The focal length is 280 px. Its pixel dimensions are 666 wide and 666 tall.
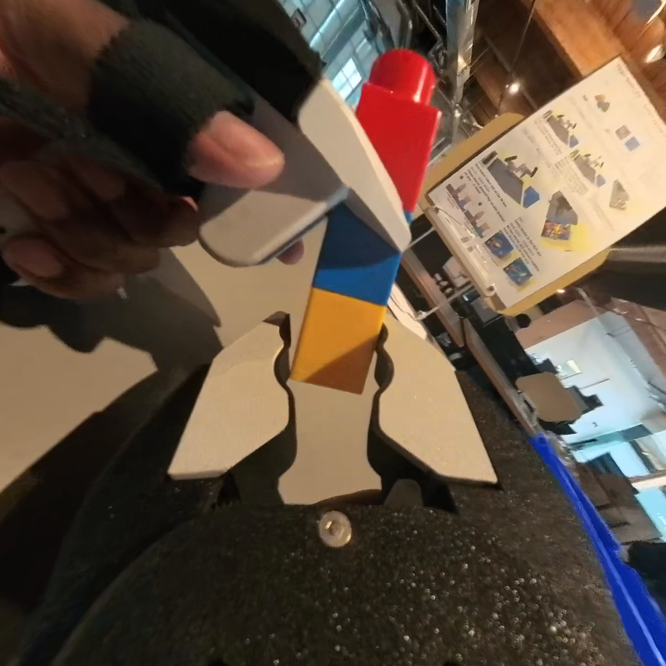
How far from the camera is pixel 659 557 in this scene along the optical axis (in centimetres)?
153.1

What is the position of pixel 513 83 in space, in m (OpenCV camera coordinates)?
(2.932, -4.040, 4.530)

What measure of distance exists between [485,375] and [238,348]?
1977mm

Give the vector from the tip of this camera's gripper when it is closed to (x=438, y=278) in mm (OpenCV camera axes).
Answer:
(1621, -825, 4131)

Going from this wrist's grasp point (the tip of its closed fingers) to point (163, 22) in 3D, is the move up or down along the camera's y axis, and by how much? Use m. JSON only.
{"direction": "up", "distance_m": 0.065}

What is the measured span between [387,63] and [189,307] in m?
0.156

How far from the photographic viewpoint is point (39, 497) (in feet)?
0.293

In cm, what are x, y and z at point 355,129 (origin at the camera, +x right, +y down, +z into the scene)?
(0.7, -5.9, 8.2)

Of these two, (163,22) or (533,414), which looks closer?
(163,22)

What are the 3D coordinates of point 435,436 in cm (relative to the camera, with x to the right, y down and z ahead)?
(2.5, 2.5, 6.8)

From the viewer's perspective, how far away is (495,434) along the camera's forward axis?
0.228ft

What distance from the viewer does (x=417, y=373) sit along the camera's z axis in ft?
0.289

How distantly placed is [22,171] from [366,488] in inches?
9.46

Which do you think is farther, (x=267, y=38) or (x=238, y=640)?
(x=267, y=38)

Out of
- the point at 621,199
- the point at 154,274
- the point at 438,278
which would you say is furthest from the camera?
the point at 438,278

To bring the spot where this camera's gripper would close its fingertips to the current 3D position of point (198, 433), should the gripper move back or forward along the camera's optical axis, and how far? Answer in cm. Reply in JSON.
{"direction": "back", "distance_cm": 7.4}

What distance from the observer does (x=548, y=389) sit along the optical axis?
1.721 meters

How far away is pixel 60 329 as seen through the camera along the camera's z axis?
11.8cm

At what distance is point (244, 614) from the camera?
40 millimetres

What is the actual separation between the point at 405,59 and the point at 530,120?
0.611 meters

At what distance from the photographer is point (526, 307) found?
1.825 ft

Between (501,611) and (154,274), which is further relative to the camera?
(154,274)

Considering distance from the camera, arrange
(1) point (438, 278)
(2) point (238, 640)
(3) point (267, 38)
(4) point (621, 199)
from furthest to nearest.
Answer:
1. (1) point (438, 278)
2. (4) point (621, 199)
3. (3) point (267, 38)
4. (2) point (238, 640)

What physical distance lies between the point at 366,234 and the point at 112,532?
0.344 feet

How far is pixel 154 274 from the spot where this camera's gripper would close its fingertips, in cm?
11.2

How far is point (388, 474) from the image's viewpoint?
2.89 inches
